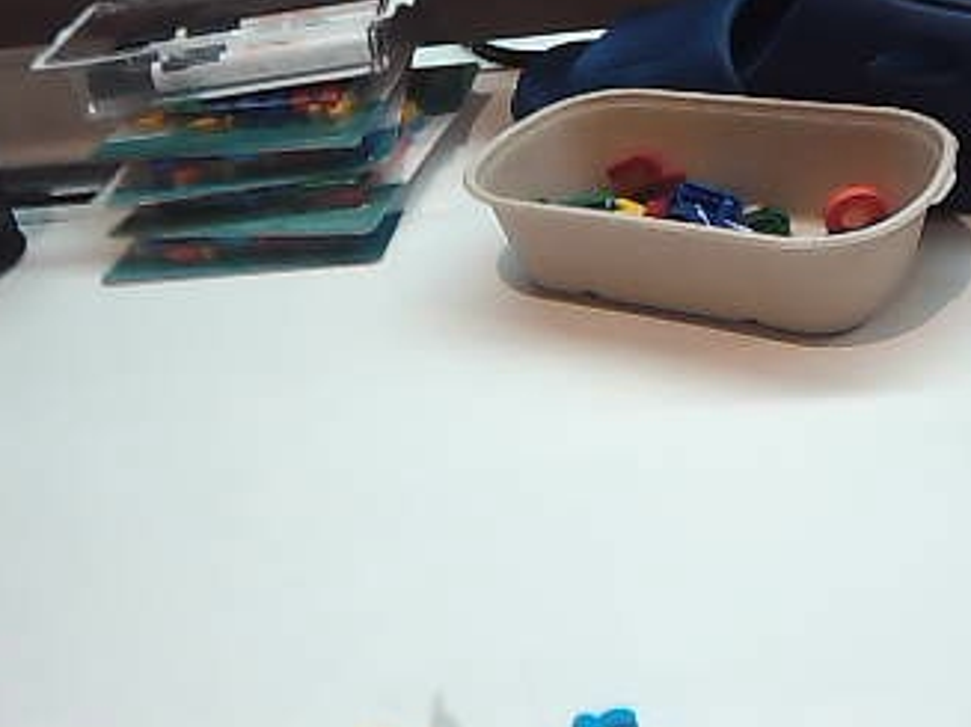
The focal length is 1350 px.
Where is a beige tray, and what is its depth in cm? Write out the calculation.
Position in the image: (779, 152)
Opposite edges: (469, 190), (922, 226)
Apparent size = sqrt((922 - 469)^2 + (226 - 190)^2) = 454 px
Physical size: about 17.5 cm
Depth = focal length * physical size / apparent size = 1350 * 17.5 / 454 = 52.0 cm
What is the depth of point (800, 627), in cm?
36.7
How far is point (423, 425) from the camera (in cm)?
47.5
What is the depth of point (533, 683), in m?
0.362
